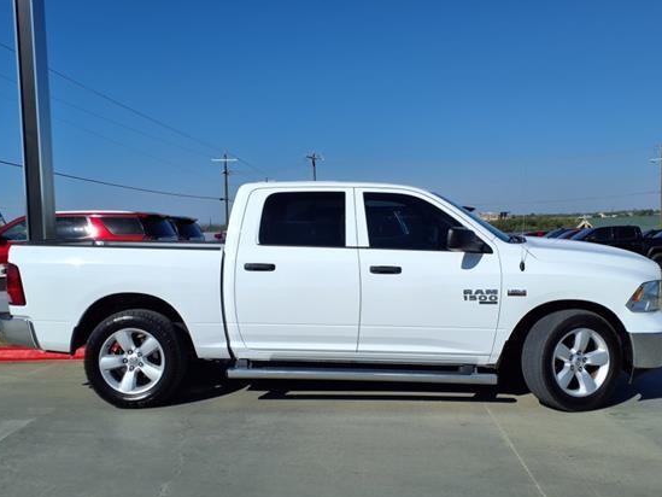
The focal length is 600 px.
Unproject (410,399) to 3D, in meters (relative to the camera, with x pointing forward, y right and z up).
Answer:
(5.41, 0.72, -1.37)

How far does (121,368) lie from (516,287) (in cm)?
344

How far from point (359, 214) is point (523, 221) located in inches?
2374

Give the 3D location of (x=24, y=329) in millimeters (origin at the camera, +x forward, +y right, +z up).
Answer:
(5246, -2714, -721)

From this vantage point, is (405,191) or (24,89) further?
(24,89)

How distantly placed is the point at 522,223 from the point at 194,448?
58.0m

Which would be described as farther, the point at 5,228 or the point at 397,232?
the point at 5,228

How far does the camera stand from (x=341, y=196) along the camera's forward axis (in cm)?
525

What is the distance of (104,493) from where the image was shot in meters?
3.56

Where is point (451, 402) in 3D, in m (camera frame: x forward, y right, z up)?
(5.36, 1.07, -1.37)

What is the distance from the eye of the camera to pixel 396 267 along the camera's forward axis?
4978mm

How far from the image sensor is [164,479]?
378cm

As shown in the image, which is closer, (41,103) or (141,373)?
(141,373)

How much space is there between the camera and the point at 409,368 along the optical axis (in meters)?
5.25

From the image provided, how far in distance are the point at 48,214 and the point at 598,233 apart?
18522 mm

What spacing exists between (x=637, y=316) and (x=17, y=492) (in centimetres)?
474

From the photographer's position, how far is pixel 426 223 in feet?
17.0

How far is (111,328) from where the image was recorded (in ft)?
16.8

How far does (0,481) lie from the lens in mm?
3757

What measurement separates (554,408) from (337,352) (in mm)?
1892

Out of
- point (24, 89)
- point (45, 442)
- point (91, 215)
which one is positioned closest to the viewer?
point (45, 442)

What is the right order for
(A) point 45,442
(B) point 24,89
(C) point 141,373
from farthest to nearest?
(B) point 24,89 > (C) point 141,373 > (A) point 45,442

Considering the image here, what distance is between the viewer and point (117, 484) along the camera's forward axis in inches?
146
